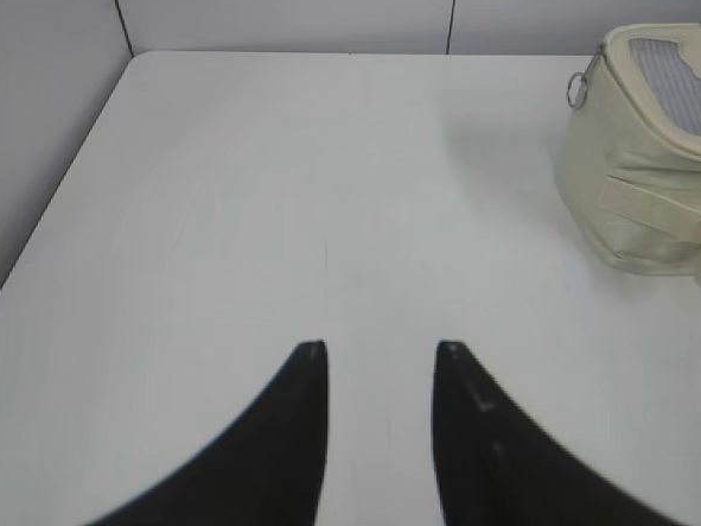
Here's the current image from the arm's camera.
the bag located at (652, 170) distance to camera (centimetres):
39.7
L/R offset to the bag located at (652, 170) (centimetres; count right as positive):
+18.8
